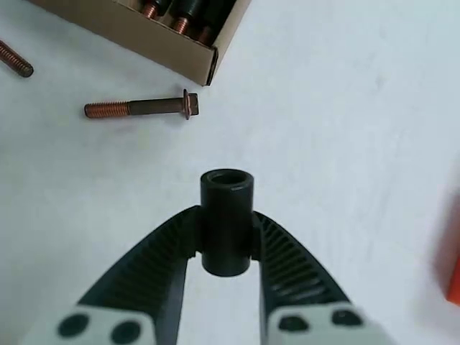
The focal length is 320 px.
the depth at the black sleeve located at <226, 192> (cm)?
~11.9 centimetres

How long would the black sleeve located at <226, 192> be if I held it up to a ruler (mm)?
~44 millimetres

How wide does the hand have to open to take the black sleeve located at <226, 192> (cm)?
~2.0 centimetres

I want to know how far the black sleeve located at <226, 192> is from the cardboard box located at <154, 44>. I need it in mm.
~135 millimetres

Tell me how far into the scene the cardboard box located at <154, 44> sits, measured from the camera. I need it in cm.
~20.8 centimetres

